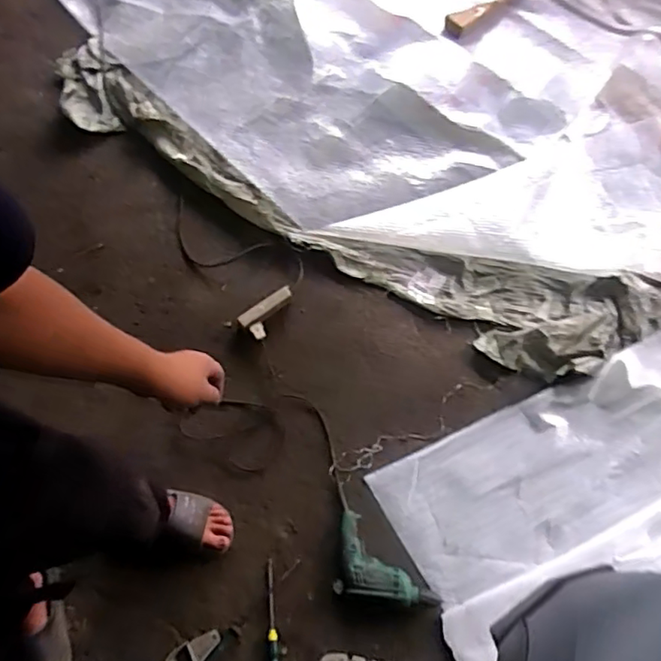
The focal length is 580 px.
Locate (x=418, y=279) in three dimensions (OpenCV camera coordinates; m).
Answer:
(0.237, -0.136, 1.557)

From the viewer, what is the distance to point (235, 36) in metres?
1.805

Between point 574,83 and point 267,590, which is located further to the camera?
point 574,83

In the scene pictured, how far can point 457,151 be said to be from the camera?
1676 mm

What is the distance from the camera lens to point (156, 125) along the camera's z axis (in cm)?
169.8

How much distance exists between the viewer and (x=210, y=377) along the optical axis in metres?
0.729

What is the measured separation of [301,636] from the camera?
126.2cm

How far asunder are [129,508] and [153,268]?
764 millimetres

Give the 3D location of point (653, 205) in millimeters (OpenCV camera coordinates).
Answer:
(905, -350, 1624)

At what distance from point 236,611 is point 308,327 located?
0.688 metres

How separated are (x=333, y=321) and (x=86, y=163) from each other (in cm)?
88.3

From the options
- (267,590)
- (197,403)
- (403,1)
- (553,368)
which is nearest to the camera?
(197,403)

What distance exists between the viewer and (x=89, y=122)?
172.8 cm

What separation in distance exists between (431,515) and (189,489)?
57.5 centimetres

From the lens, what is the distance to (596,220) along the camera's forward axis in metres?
1.592

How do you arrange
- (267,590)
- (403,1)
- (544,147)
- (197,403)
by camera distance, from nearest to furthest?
(197,403)
(267,590)
(544,147)
(403,1)

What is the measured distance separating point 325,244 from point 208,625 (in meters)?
0.965

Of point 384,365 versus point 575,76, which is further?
point 575,76

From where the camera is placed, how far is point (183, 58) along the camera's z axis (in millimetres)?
1797

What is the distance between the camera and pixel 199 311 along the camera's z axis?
5.065 ft

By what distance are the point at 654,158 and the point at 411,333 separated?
878 mm

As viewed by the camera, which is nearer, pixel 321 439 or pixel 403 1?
pixel 321 439

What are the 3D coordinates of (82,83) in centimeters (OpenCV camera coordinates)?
(-76.6, -76.3, 178.9)
